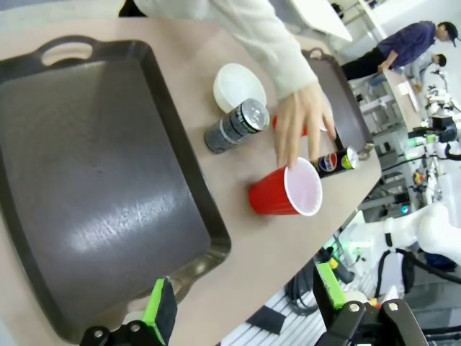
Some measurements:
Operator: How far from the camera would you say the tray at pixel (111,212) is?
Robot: About 31.9 centimeters.
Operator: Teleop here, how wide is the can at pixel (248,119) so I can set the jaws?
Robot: I'd say 4.5 centimeters.
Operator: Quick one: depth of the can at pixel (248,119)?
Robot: About 36.2 centimeters from the camera.
